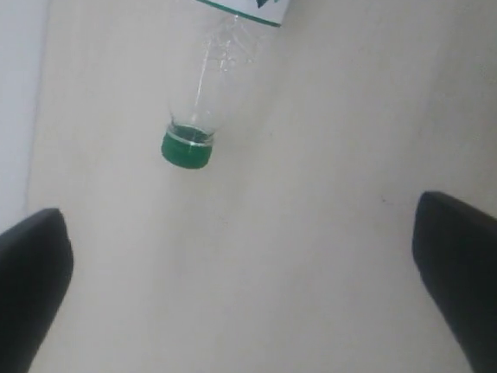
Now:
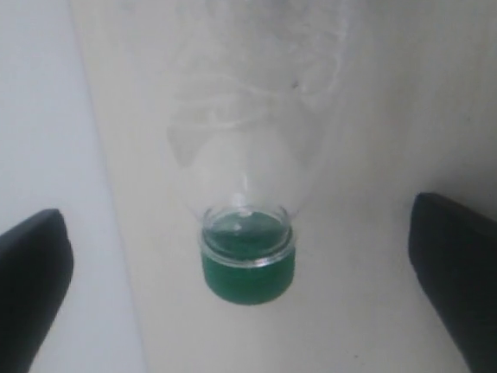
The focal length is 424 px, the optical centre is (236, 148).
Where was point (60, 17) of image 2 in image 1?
out of view
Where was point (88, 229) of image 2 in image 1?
[12, 148]
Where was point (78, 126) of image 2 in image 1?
[30, 63]
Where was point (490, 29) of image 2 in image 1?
[319, 70]
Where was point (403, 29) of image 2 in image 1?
[288, 61]
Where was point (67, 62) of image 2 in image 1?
[39, 12]
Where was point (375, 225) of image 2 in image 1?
[254, 150]
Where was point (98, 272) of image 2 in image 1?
[7, 186]
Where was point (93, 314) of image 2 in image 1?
out of view
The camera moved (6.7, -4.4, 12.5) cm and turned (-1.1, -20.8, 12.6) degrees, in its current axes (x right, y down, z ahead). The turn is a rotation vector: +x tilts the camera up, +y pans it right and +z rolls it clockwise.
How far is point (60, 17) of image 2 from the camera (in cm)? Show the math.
Same point in image 1: out of view, so can't triangulate
Estimated depth ≈ 29.6 cm
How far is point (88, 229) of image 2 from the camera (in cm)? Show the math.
Same point in image 1: (12, 148)
Lens distortion: small
Without the rotation = (12, 148) rotated by (1.1, 20.8, -12.6) degrees = (186, 168)
Disparity in x = 186 - 88 = 98 px
Pixels from centre = 186 - 236 = -50 px
Depth = (focal length × move right - pixels from centre × move ahead) / disparity = (424 × 6.7 - (-50) × 12.5) / 98 = (2840.8 - (-625)) / 98 = 3465.8 / 98 = 35.4 cm
